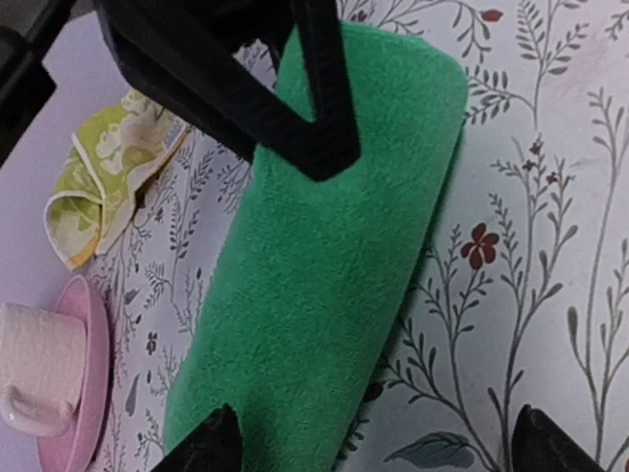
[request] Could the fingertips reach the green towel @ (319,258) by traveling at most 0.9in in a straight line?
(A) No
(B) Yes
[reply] (A)
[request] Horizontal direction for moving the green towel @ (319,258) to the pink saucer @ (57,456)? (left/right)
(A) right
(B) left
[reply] (B)
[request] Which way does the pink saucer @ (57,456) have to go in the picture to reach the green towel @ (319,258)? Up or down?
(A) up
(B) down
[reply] (A)
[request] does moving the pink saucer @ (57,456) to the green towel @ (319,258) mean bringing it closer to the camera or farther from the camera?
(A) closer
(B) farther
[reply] (A)
